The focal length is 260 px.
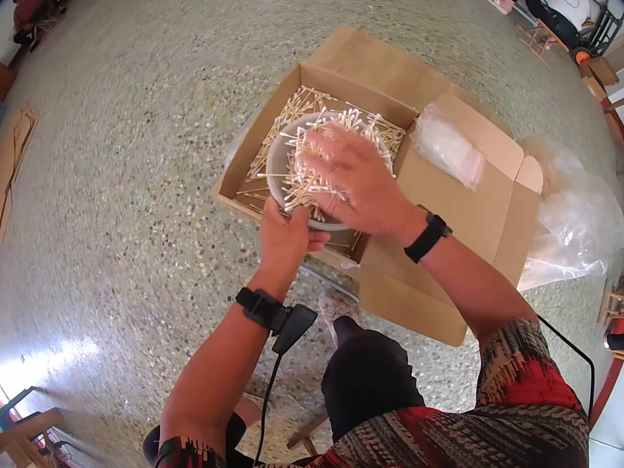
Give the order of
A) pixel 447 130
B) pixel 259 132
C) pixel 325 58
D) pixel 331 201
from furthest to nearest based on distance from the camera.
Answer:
pixel 325 58
pixel 259 132
pixel 447 130
pixel 331 201

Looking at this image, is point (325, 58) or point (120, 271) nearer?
point (325, 58)

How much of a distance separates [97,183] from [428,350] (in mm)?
1385

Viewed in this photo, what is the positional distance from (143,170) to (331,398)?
0.90m

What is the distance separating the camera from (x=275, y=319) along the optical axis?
0.980ft

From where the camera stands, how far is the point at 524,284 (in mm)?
455

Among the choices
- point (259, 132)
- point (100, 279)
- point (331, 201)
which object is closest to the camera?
point (331, 201)

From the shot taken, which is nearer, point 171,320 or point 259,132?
point 259,132

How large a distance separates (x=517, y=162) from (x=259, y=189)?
56.0cm

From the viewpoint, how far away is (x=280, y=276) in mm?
303

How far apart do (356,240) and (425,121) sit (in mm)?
269

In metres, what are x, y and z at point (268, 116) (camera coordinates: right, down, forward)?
(-0.087, -0.235, 0.469)

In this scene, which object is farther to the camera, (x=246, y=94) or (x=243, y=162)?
(x=246, y=94)

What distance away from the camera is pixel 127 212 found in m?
0.73

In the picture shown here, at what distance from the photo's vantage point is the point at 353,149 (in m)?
0.30

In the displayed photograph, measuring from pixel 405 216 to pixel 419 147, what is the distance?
0.19 meters

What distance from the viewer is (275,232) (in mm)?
320

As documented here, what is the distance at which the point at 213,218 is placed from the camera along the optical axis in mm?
747

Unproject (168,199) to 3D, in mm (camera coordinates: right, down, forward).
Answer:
(-474, -117, 745)

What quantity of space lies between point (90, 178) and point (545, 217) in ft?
4.88

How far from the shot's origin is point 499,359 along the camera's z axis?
0.20 metres

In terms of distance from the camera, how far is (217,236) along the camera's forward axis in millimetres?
745

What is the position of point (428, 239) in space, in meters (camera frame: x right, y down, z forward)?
(0.147, 0.006, 0.300)
